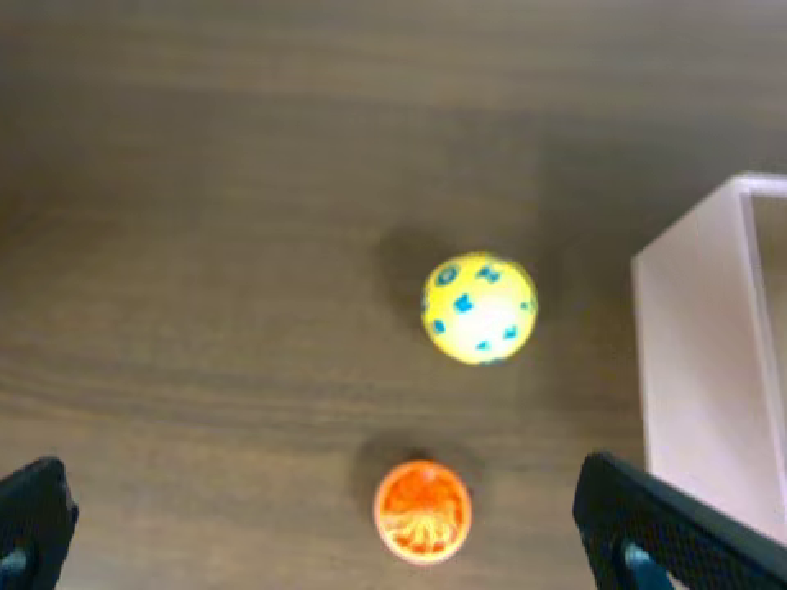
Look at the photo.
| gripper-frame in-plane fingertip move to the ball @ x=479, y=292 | 8.4 cm to the right; 5.7 cm down. |
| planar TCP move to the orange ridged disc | 5.2 cm to the right; 16.2 cm down. |
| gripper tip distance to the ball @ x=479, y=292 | 22.2 cm. |
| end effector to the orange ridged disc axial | 14.0 cm. |
